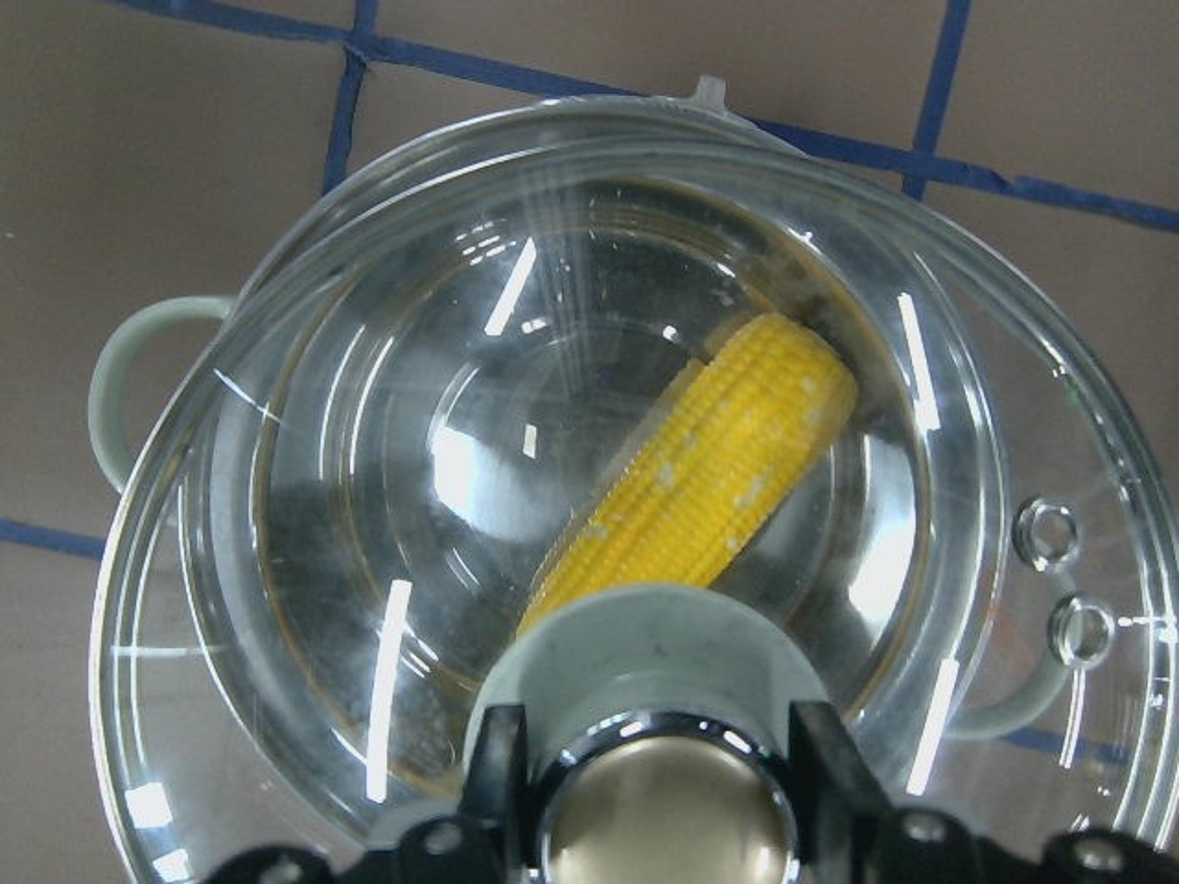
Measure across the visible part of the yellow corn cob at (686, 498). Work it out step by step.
Real size ≈ 4.8 cm
Opposite edges: (636, 456), (743, 546)
Size in pixels = √((743 − 636)² + (546 − 456)²) = 140 px
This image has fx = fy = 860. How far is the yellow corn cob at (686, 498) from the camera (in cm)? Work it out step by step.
Distance = focal length × real size ÷ size in pixels = 860 × 4.8 ÷ 140 = 29.5 cm
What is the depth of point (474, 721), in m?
0.164
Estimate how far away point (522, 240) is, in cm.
22.6
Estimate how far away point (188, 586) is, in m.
0.205
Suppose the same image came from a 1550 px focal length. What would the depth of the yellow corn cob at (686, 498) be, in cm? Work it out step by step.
Distance = focal length × real size ÷ size in pixels = 1550 × 4.8 ÷ 140 = 53.1 cm
